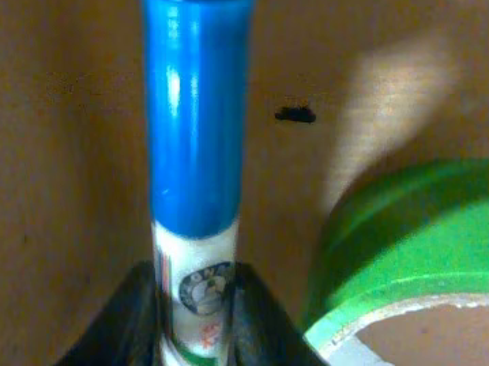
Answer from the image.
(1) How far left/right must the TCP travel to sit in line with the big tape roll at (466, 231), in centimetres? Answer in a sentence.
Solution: Seen from the wrist camera, the big tape roll at (466, 231) is offset from the fingertips by 5.8 cm right.
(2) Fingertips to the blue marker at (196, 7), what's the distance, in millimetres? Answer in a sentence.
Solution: Right now, the blue marker at (196, 7) is 61 mm from the gripper tips.
